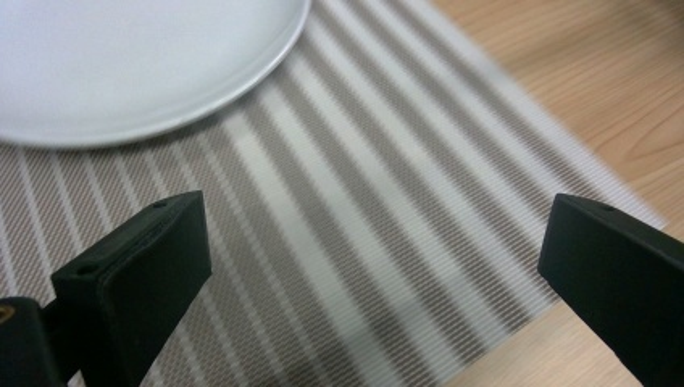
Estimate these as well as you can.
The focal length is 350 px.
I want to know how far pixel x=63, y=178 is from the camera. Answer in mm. The depth is 158 millimetres.
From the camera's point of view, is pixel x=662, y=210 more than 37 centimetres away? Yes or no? no
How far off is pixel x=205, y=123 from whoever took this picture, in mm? Pixel x=205, y=123 sits about 175 millimetres away.
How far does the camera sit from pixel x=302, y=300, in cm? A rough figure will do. Around 14 centimetres.
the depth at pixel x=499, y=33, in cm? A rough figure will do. The depth is 21 centimetres.
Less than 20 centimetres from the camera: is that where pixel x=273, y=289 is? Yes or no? yes
